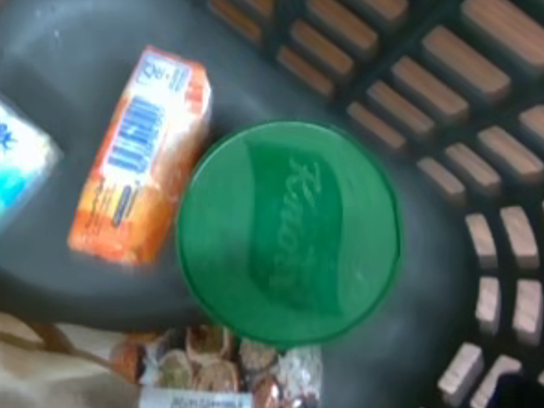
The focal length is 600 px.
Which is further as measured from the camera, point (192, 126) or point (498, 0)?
point (192, 126)

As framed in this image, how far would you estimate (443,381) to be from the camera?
0.784 ft

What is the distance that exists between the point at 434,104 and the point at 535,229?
0.055 meters

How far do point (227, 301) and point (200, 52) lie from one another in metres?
0.126

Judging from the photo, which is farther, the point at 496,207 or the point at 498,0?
the point at 496,207

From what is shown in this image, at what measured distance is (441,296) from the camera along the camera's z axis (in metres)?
0.256

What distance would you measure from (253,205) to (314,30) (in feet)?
0.240

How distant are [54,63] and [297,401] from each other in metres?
0.169

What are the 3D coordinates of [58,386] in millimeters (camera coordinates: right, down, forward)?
(-77, 66, 210)

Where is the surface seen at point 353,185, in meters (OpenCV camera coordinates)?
(0.022, -0.005, 0.173)

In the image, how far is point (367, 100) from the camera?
0.739ft

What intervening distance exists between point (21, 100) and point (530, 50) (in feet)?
0.632

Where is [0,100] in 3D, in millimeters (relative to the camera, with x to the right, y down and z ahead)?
(-104, -40, 219)

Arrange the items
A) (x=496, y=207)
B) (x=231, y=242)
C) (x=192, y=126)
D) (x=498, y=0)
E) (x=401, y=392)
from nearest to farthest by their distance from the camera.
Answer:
1. (x=498, y=0)
2. (x=231, y=242)
3. (x=192, y=126)
4. (x=496, y=207)
5. (x=401, y=392)

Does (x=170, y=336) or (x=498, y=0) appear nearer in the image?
(x=498, y=0)

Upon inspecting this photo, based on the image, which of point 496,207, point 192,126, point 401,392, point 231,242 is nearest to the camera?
point 231,242

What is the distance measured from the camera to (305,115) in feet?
0.833

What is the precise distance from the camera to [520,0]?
0.141m

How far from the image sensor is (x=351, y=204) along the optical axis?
173 mm

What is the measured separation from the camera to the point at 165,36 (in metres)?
0.253

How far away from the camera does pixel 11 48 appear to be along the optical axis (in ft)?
0.789

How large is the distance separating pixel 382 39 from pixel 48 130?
0.466 ft

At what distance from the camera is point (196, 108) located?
0.666 ft
